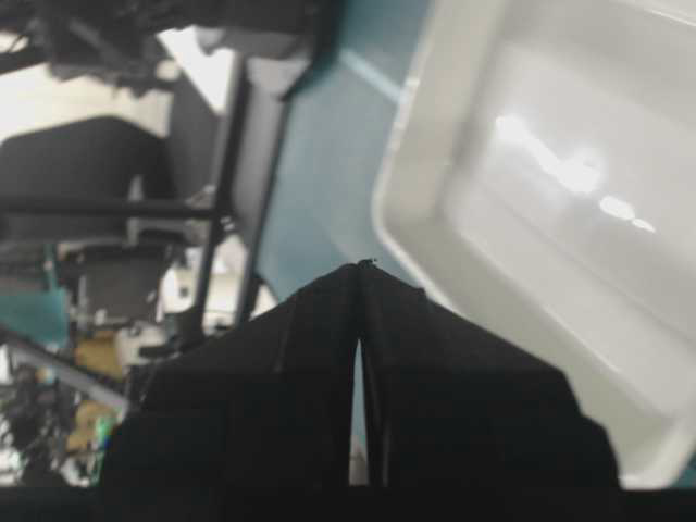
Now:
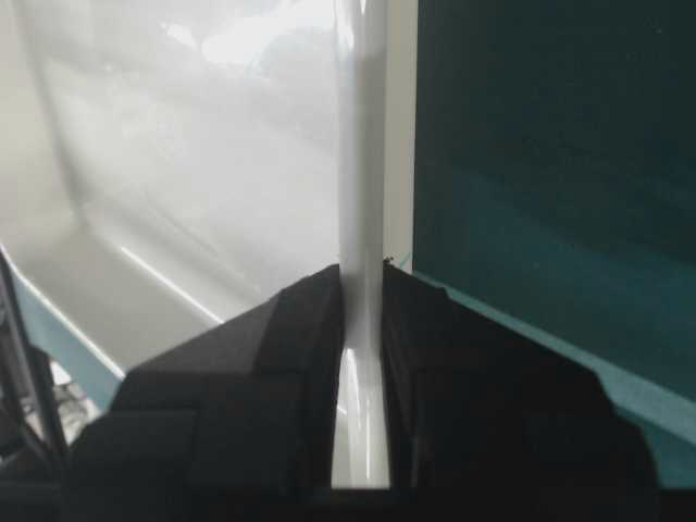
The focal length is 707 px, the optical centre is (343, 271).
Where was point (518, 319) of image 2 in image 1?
out of view
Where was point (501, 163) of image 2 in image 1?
out of view
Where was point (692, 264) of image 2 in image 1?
out of view
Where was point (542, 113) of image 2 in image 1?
out of view
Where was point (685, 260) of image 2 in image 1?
out of view
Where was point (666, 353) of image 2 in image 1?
out of view
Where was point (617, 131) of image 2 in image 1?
out of view
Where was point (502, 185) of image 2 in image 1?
out of view
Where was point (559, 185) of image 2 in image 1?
out of view
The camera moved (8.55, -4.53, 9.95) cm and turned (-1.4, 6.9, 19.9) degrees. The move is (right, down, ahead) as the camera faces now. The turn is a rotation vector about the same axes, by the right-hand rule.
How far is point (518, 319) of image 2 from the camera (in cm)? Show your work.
In image 1: out of view, so can't triangulate
Depth ≈ 21.8 cm
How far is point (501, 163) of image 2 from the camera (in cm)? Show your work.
In image 1: out of view, so can't triangulate
Depth ≈ 20.2 cm
